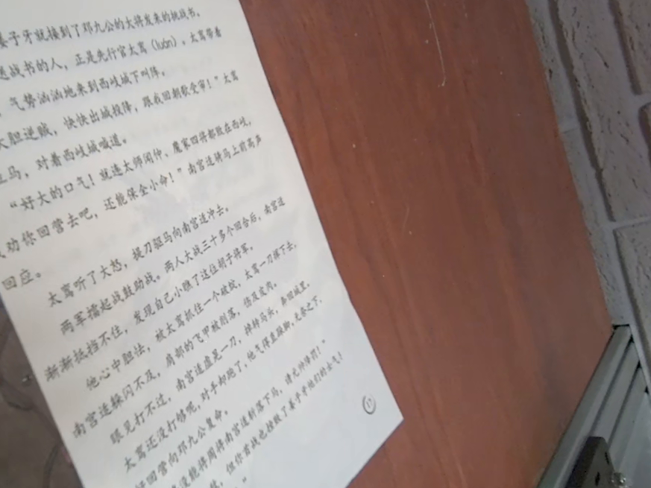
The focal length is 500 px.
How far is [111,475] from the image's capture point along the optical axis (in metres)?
0.14

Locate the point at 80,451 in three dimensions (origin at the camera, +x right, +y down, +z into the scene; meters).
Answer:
(-0.070, 0.056, 0.129)

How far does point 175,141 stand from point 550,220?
42.0cm

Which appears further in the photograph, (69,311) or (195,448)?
(195,448)

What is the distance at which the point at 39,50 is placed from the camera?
138mm

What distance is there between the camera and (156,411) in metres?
0.15

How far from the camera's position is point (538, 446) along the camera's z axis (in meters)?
0.41

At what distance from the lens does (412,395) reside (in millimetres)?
283

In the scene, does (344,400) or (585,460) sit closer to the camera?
(344,400)

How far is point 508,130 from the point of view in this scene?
47.1 cm

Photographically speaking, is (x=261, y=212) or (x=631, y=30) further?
(x=631, y=30)

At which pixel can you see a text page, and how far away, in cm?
(141, 219), 15.9 cm

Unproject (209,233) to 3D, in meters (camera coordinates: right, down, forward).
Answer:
(-0.044, -0.004, 0.184)

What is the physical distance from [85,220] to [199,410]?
72 mm

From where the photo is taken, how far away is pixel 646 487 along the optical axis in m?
0.58

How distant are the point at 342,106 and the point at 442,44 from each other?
5.89 inches

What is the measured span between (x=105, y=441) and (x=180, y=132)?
0.10 metres

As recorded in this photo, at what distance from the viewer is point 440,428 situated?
0.993ft
